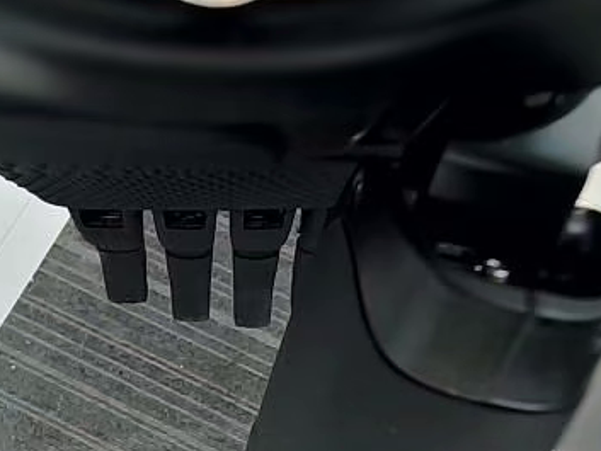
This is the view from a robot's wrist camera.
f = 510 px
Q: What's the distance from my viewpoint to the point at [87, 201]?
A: 8.1 centimetres
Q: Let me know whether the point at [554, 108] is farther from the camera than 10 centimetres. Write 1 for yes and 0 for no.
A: 0
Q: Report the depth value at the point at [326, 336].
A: 6.3 centimetres
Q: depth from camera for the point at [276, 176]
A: 7.0 centimetres
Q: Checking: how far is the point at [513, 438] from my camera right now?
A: 5.9 centimetres
